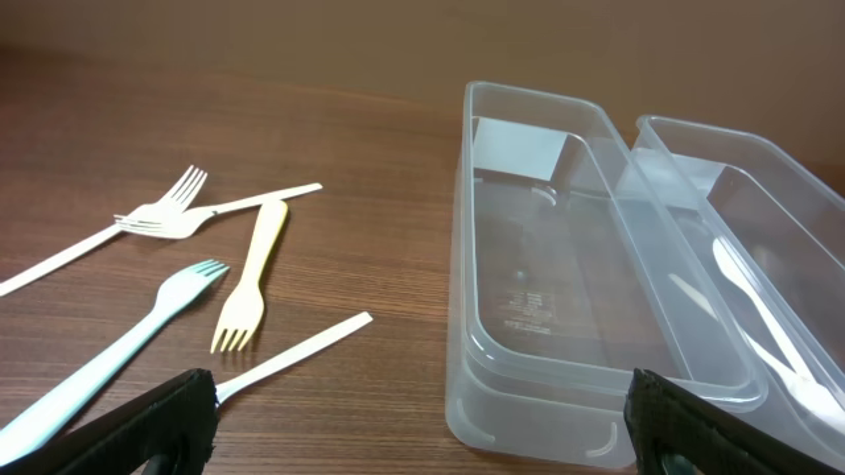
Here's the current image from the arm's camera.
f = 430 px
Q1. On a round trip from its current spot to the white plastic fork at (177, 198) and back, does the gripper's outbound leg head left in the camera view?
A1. Yes.

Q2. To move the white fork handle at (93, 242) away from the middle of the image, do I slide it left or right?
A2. Left.

